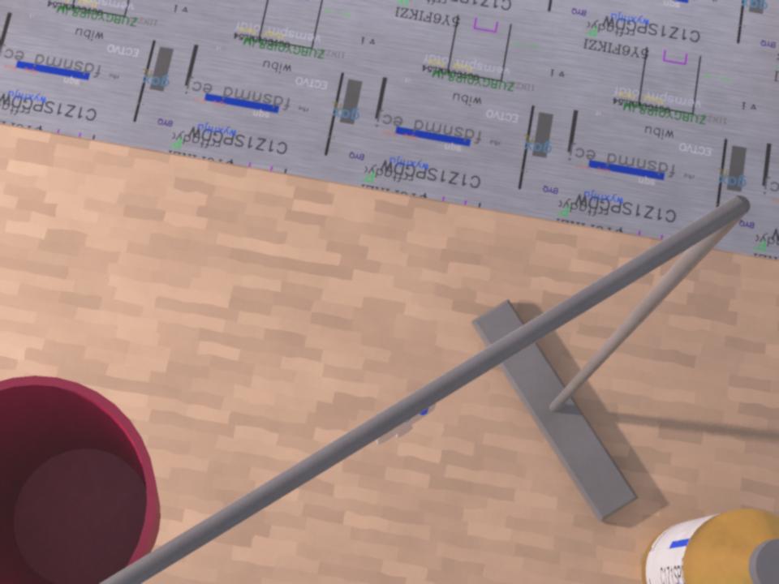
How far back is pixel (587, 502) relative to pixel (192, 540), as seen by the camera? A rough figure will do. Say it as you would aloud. Four hundred fifty-six millimetres.
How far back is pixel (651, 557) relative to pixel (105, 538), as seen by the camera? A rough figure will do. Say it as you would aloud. Three hundred forty millimetres.
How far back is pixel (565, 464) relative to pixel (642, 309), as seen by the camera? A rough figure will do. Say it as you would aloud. Two hundred eighty-eight millimetres.
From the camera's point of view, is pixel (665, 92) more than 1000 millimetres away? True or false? True.
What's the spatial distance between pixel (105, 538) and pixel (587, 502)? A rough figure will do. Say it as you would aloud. Four hundred forty-two millimetres.
